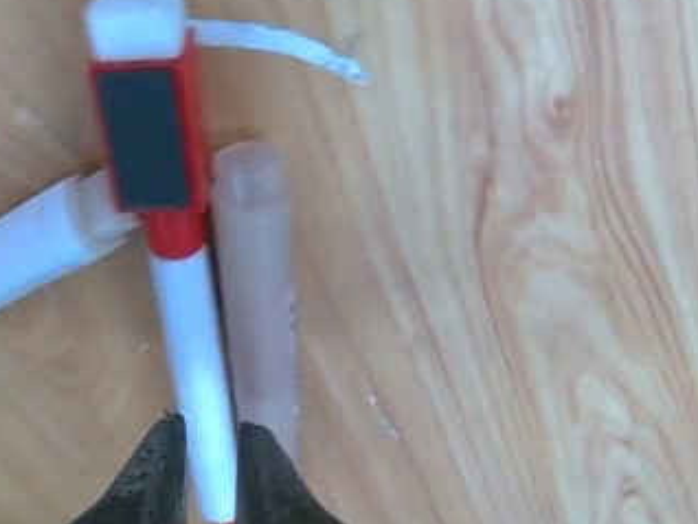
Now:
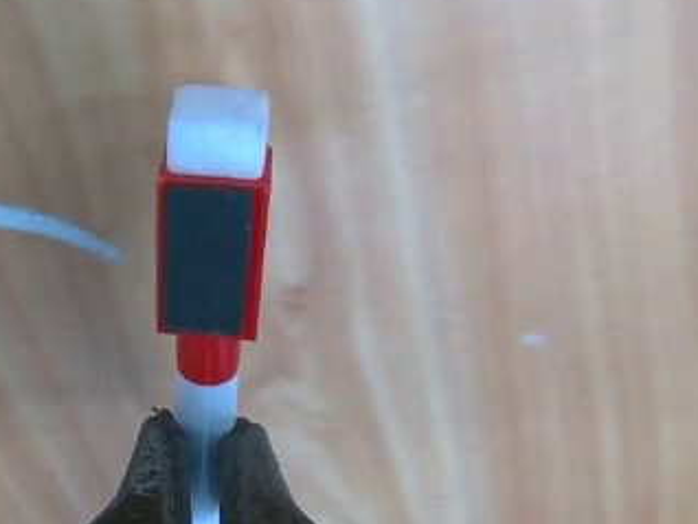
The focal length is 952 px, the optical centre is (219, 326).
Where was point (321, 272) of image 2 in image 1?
[590, 78]
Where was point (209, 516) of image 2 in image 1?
moved
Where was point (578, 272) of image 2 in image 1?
out of view
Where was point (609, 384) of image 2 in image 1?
out of view
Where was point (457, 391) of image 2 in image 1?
out of view
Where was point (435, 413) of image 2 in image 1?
out of view
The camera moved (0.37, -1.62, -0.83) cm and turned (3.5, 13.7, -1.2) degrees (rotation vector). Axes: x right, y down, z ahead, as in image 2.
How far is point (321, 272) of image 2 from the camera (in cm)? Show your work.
Same point in image 1: (590, 78)
Lens distortion: small
Corrected for the turn = (590, 78) rotated by (-3.5, -13.7, 1.2) degrees = (347, 157)
Shift in y = 157 − 272 = -115 px
Pixels from centre = 157 − 326 = -169 px
Depth = (focal length × move down − pixels from centre × move ahead) / shift = (952 × (-1.62) − (-169) × (-0.83)) / (-115) = (-1542.24 − 140.27) / (-115) = -1682.51 / (-115) = 14.6 cm
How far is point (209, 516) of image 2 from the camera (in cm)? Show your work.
Same point in image 1: it moved, so can't triangulate
Depth ≈ 10.2 cm
